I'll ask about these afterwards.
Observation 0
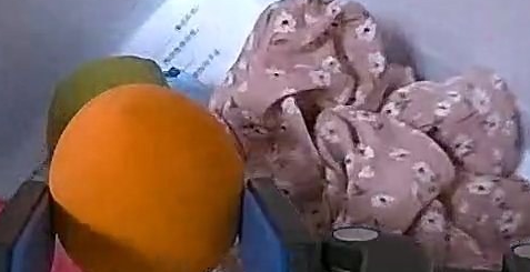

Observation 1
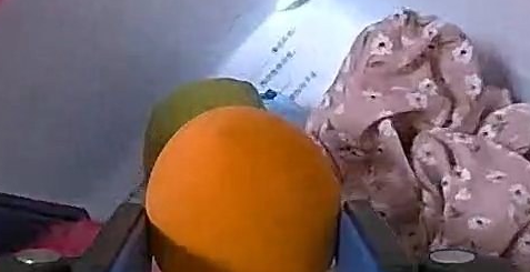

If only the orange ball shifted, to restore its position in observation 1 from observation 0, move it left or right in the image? right
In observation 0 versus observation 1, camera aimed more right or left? right
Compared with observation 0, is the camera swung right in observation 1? no
